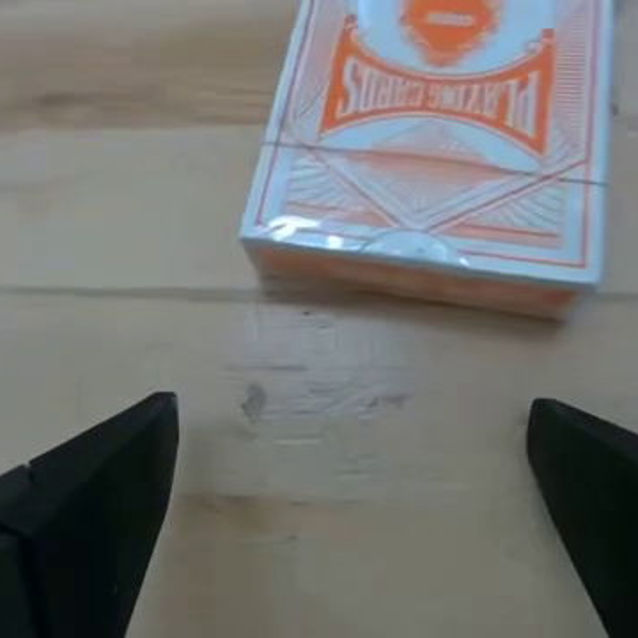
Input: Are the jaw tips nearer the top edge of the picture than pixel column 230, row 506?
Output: yes
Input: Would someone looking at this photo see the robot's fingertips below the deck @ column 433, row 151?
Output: yes
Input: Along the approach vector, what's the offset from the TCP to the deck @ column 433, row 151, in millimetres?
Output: approximately 19 mm
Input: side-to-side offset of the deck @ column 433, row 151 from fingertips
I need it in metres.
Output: right: 0.015 m
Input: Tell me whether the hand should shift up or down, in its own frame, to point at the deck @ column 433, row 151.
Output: up
